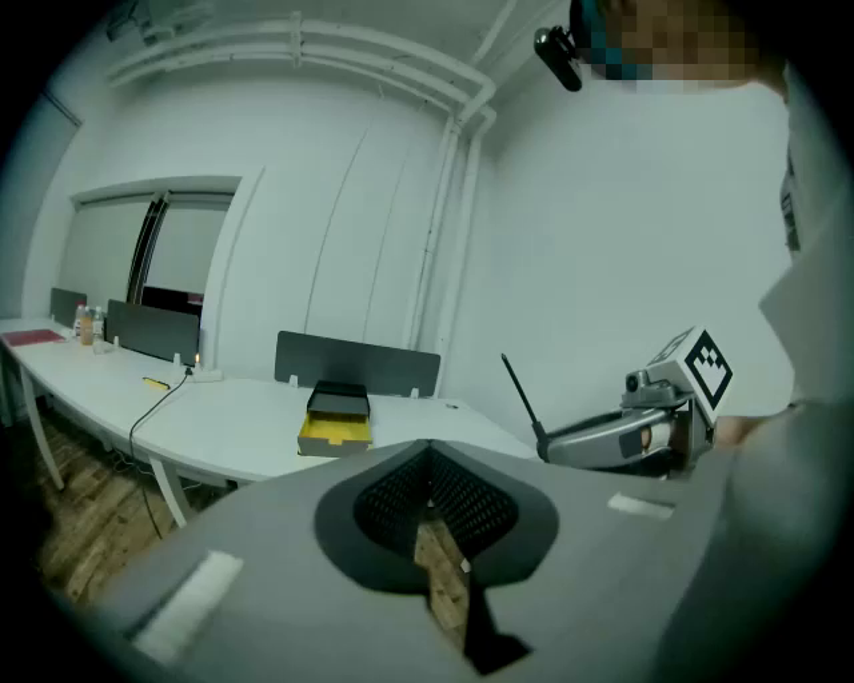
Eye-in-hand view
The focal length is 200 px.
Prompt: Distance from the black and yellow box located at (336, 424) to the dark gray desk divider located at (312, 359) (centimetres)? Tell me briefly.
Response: 38.6 cm

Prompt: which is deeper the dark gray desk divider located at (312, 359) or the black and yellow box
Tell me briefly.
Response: The dark gray desk divider is deeper.

